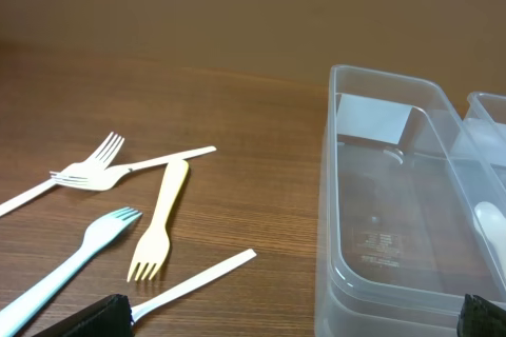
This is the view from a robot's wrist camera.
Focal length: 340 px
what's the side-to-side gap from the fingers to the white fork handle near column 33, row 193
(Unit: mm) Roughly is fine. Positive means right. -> -242
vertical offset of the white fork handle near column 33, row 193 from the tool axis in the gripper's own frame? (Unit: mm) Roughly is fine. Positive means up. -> -67
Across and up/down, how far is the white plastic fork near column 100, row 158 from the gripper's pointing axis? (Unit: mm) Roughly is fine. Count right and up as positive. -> -205, -55
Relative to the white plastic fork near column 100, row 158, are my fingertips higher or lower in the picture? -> lower
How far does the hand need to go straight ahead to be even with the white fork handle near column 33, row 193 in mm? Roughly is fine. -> 207
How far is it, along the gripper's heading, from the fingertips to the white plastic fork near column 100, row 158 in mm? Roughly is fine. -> 264
